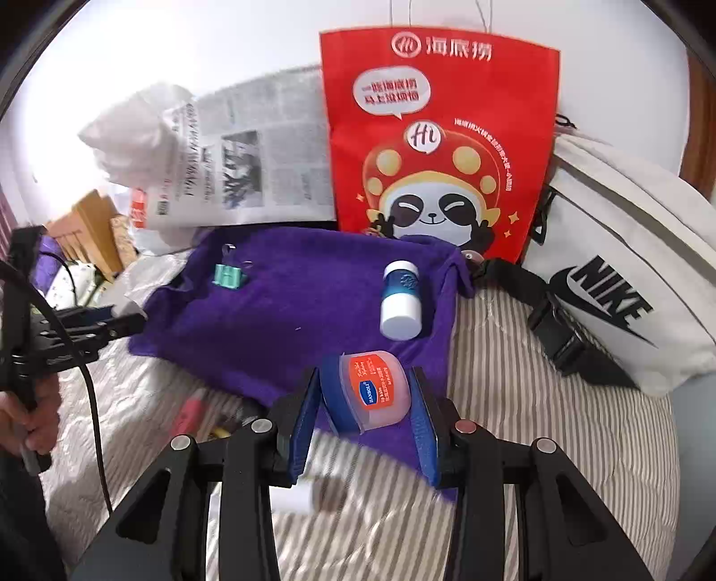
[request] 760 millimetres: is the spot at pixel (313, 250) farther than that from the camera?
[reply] no
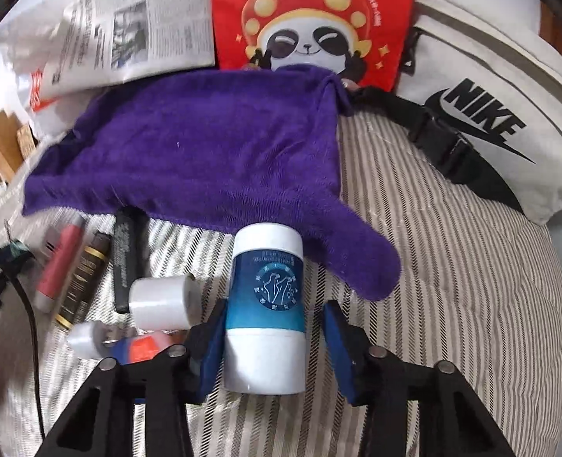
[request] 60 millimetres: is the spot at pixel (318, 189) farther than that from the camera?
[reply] yes
